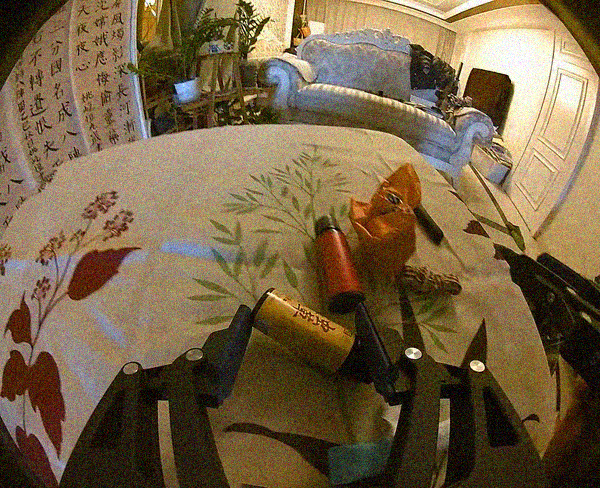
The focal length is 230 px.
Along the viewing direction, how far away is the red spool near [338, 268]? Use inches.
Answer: 5.4 inches from the camera.
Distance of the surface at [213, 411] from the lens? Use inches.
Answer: It's roughly 3.7 inches from the lens.
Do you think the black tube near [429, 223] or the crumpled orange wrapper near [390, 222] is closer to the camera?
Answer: The crumpled orange wrapper, I think.
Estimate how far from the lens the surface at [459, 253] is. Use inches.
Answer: Estimated at 7.1 inches.
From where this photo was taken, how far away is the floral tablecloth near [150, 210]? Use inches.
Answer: Looks like 7.4 inches.
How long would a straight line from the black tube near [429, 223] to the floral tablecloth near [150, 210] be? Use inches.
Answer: Looks like 10.7 inches.
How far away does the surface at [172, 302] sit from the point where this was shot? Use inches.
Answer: The surface at [172, 302] sits about 5.2 inches away.
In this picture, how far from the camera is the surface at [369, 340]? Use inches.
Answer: I'd say 3.6 inches.
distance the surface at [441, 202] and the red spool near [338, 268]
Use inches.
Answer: About 7.2 inches, straight-line.
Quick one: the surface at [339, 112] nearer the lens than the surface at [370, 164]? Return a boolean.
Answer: False
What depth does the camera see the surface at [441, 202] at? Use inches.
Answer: The camera is 9.1 inches from the surface at [441, 202].
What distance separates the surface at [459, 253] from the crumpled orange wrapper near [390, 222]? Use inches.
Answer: Approximately 4.0 inches.
